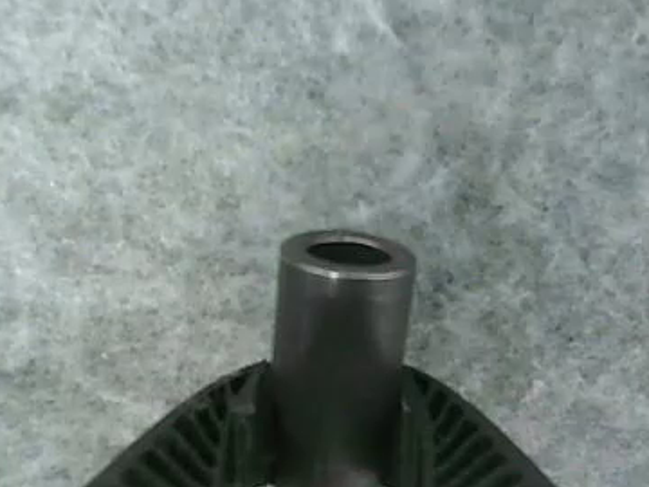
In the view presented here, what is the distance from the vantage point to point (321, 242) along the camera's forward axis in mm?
121

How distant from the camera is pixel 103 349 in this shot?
14.1 centimetres

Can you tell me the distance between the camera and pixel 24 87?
0.450 ft

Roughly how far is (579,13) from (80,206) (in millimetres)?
89

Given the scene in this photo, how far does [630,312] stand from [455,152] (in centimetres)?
4.2

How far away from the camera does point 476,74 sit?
0.442 feet

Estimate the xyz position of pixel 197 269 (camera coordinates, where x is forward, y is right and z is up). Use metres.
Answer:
(0.140, -0.021, -0.004)

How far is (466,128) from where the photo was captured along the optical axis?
0.136 meters

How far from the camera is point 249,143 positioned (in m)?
0.137

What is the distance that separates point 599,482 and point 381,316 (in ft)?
0.201

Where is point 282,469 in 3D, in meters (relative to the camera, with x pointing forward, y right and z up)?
(0.119, -0.006, -0.033)

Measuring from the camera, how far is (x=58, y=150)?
13.8cm

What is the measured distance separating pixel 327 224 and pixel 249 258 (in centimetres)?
1.4

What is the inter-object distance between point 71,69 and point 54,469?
0.222ft

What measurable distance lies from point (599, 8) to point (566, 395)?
0.067m

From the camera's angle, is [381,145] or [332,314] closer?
[332,314]

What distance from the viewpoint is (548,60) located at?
13.4 centimetres

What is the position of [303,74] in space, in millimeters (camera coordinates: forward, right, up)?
(136, -3, 28)

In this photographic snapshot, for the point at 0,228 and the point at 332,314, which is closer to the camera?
the point at 332,314

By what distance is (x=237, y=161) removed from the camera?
0.452ft

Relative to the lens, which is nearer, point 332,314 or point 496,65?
point 332,314
